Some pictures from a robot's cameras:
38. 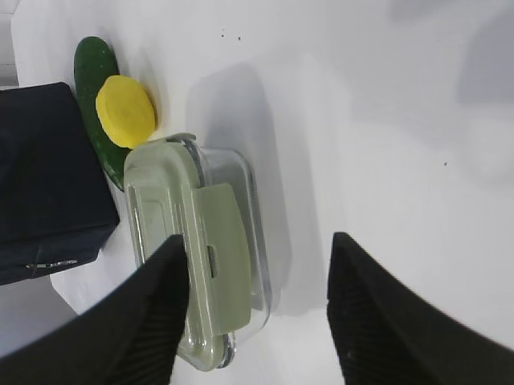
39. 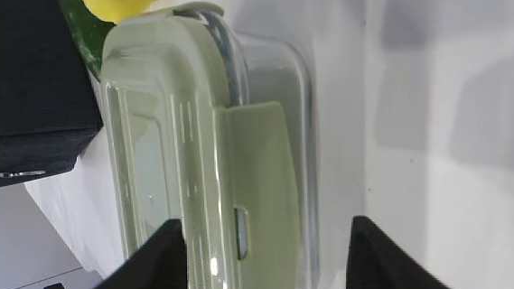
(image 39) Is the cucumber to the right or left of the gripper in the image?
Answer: left
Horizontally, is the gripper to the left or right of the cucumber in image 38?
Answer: right
